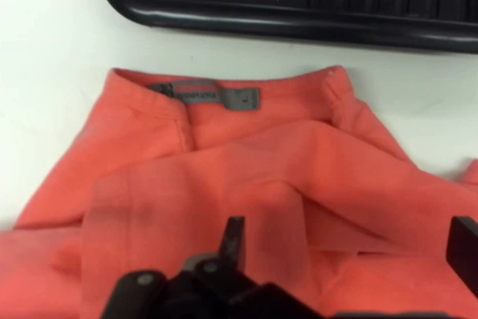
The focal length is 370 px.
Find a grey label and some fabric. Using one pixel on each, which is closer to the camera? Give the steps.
Grey label: at (201, 91), depth ≈ 21.4 cm
Fabric: at (171, 165), depth ≈ 18.9 cm
Comparison: 18.9 < 21.4
Closer to the camera: fabric
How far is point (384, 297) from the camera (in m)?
0.194
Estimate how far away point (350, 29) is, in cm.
19.4
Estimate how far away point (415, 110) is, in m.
0.218
